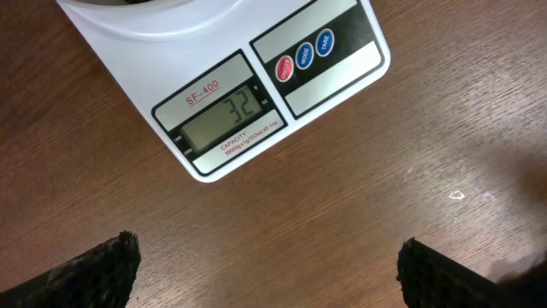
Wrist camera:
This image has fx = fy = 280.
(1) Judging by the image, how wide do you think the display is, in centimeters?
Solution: 1.8 centimeters
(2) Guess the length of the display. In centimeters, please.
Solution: 5.1 centimeters
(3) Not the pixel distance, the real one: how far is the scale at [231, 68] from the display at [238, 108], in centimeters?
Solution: 2.4 centimeters
